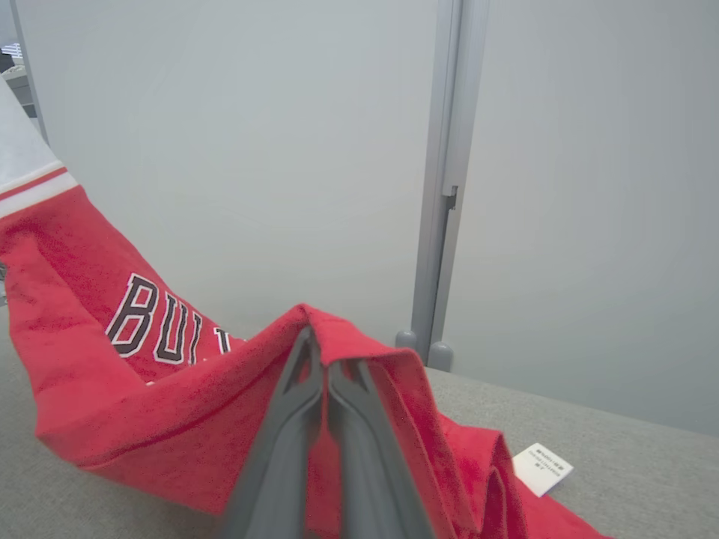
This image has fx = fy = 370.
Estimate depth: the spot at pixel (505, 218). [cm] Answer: Approximately 55.9 cm.
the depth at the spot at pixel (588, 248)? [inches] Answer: The camera is 20.8 in from the spot at pixel (588, 248).
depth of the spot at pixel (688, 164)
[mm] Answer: The spot at pixel (688, 164) sits about 460 mm away.
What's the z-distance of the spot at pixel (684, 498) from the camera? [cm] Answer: Looks like 21.2 cm.
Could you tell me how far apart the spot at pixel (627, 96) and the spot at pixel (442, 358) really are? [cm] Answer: Estimated: 43.2 cm.
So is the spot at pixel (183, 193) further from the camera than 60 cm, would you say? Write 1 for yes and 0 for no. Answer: 1
